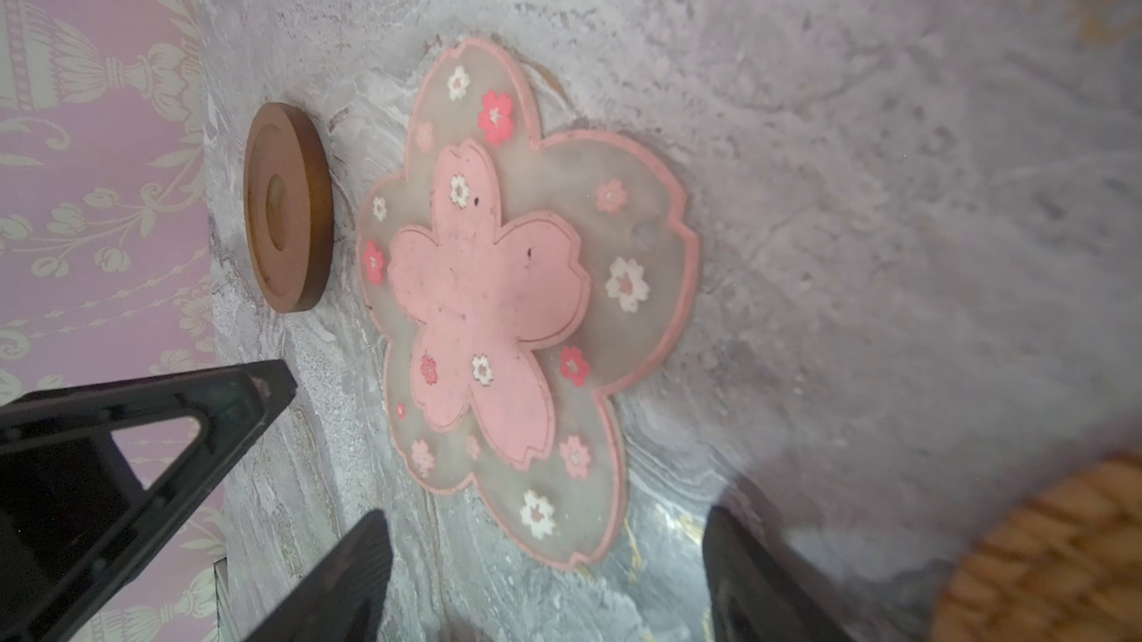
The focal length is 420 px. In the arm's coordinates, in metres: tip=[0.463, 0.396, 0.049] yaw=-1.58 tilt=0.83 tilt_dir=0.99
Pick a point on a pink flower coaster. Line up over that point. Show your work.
Pink flower coaster: at (529, 244)
Spot straight below the gripper: (607, 485)
Error right in the picture ~ -0.025 m
Error up in the picture ~ 0.062 m
Picture right, in the arm's axes = (cos(yaw), sin(yaw)) = (cos(-1.58), sin(-1.58)) = (-0.009, -1.000)
Picture up, in the arm's axes = (-sin(yaw), cos(yaw)) = (1.000, -0.009)
Move = error right * picture right + error up * picture up = -0.025 * (-0.009, -1.000) + 0.062 * (1.000, -0.009) = (0.062, 0.024) m
Target = tip + move = (0.463, 0.396) + (0.062, 0.024) = (0.525, 0.420) m
Length of the move = sqrt(0.062**2 + 0.024**2) = 0.066 m
Lined up already (within 0.02 m)? 0.066 >= 0.02, so no
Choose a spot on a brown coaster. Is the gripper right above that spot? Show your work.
Brown coaster: at (286, 176)
Spot straight below the gripper: (607, 485)
Error right in the picture ~ -0.197 m
Error up in the picture ~ 0.102 m
Picture right, in the arm's axes = (cos(yaw), sin(yaw)) = (cos(-1.58), sin(-1.58)) = (-0.009, -1.000)
Picture up, in the arm's axes = (-sin(yaw), cos(yaw)) = (1.000, -0.009)
Move = error right * picture right + error up * picture up = -0.197 * (-0.009, -1.000) + 0.102 * (1.000, -0.009) = (0.104, 0.196) m
Target = tip + move = (0.463, 0.396) + (0.104, 0.196) = (0.567, 0.592) m
Length of the move = sqrt(0.104**2 + 0.196**2) = 0.222 m
Lined up (within 0.02 m)? 0.222 >= 0.02, so no
